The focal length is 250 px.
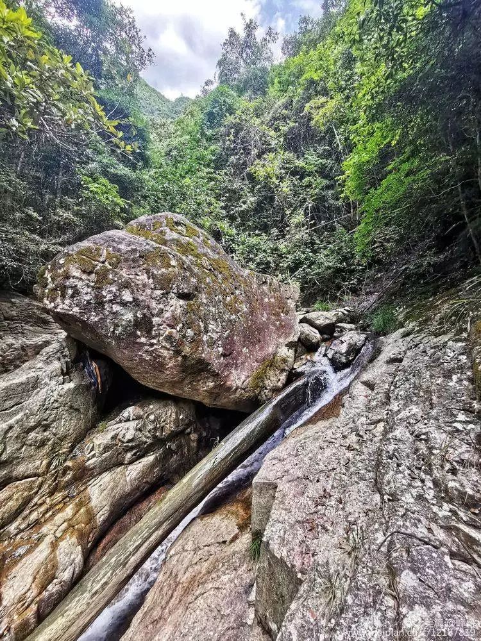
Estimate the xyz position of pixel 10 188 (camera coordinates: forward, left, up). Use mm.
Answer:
(6316, 5791, 3336)

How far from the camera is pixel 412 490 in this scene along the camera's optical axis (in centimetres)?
180

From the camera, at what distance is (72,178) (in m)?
8.62

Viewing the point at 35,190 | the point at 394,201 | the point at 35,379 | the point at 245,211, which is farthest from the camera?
the point at 245,211

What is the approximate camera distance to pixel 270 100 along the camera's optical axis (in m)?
15.9

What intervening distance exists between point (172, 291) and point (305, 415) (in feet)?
11.0

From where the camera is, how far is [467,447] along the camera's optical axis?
6.02 ft

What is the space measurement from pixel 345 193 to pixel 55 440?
412 inches

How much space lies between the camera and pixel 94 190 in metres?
8.22

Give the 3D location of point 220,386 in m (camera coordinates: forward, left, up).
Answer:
(4.50, 0.35, -1.18)

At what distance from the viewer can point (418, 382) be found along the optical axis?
2.75 meters

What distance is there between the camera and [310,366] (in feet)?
19.4

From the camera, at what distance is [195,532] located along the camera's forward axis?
126 inches

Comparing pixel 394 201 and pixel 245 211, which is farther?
pixel 245 211

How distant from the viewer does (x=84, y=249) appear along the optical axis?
12.5 feet

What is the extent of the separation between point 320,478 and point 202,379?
247 centimetres

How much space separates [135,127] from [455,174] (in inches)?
605

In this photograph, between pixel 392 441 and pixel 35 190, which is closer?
pixel 392 441

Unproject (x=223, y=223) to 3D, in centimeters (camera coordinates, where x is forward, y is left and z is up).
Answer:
(1088, 74, 421)

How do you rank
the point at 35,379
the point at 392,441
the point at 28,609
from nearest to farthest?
the point at 392,441 < the point at 28,609 < the point at 35,379

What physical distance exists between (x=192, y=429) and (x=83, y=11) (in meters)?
20.0

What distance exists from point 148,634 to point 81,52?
66.9 feet

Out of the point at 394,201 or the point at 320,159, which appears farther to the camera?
the point at 320,159
